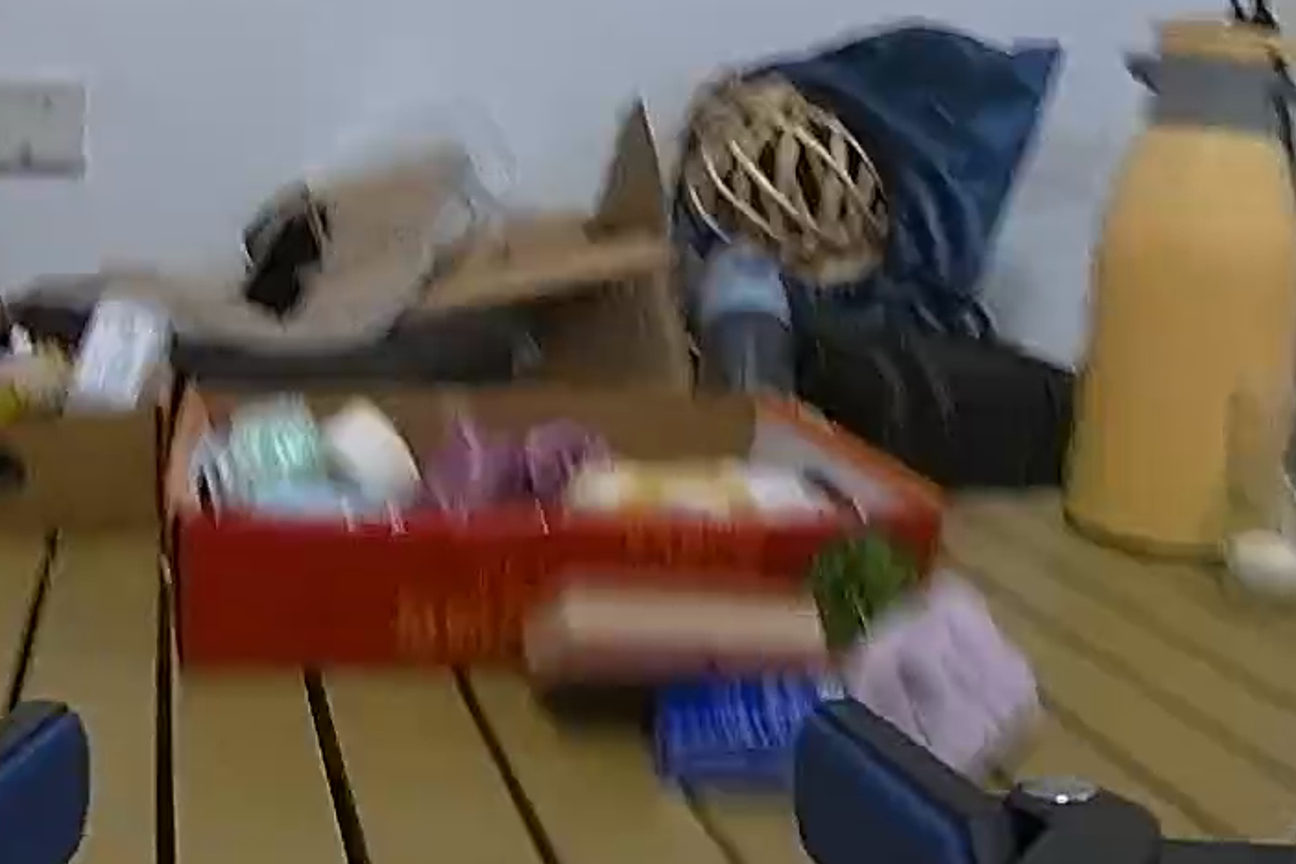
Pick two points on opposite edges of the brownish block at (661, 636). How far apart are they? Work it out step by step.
Actual size ~ 10.8 cm
Edges: (525, 636), (822, 636)
Size in the image = 822 - 525 = 297 px
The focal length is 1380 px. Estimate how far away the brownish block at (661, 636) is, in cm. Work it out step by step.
Depth = focal length * actual size / size in the image = 1380 * 10.8 / 297 = 50.2 cm
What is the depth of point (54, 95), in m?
1.22
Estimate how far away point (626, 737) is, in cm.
49.6
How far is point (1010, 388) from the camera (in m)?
1.05
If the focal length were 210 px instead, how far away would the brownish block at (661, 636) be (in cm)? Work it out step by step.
Depth = focal length * actual size / size in the image = 210 * 10.8 / 297 = 7.6 cm
